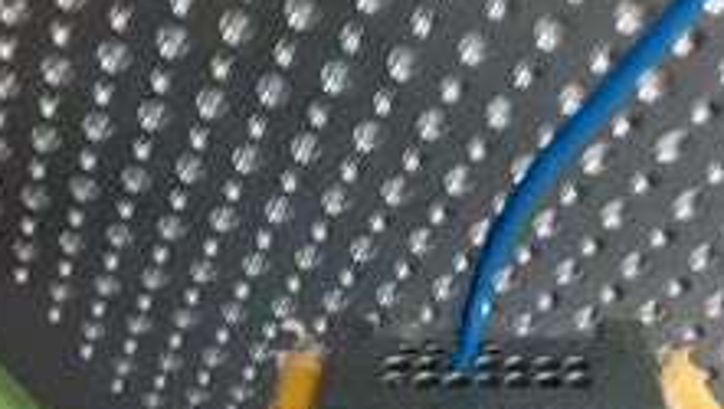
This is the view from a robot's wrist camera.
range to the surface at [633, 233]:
27 cm.
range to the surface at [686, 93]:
24 cm.
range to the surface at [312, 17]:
25 cm.
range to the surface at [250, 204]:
30 cm.
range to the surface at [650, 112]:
24 cm.
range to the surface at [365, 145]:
28 cm.
